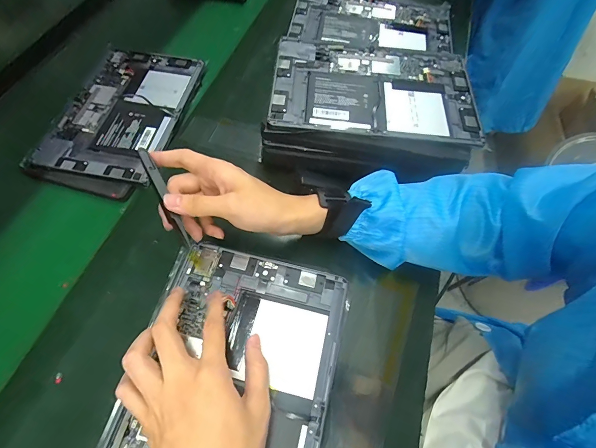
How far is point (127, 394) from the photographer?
0.755 ft

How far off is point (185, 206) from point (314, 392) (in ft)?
0.653

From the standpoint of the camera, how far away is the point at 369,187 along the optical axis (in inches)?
13.44

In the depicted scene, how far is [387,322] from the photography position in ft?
1.185

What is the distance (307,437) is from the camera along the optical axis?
10.47 inches

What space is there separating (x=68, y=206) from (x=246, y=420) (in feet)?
1.219

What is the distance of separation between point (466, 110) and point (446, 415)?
370 mm

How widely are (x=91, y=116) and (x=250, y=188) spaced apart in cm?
34.2

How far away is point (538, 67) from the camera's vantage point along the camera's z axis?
94.1 cm

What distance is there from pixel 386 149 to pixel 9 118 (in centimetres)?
69.9

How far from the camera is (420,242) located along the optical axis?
0.338 metres

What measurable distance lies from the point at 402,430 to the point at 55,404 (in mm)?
335

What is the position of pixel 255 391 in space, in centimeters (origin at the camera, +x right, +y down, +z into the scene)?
(-3.3, 12.7, 24.4)

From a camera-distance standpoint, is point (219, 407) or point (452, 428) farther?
point (452, 428)

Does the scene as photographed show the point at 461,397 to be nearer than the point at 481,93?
Yes

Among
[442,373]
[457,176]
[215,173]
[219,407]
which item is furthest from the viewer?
[442,373]

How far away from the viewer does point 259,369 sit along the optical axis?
25.9cm

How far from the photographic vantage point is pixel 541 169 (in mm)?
326

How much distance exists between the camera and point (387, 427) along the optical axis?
0.310m

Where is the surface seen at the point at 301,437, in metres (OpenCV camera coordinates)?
(0.003, 0.177, 0.266)

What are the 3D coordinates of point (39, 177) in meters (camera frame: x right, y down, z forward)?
(-0.349, -0.062, 0.433)

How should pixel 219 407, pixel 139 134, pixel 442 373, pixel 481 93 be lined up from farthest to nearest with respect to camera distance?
1. pixel 481 93
2. pixel 139 134
3. pixel 442 373
4. pixel 219 407

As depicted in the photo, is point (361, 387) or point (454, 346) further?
point (454, 346)
